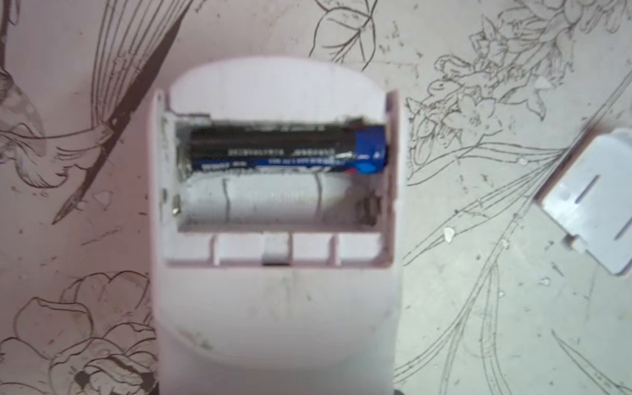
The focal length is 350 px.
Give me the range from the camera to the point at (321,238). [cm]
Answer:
7.7
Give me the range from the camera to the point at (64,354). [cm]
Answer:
14.1
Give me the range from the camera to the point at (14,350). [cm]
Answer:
13.9
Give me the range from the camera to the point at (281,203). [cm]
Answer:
8.2
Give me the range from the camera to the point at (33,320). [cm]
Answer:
13.9
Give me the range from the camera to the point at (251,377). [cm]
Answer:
7.6
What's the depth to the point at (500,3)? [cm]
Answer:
15.7
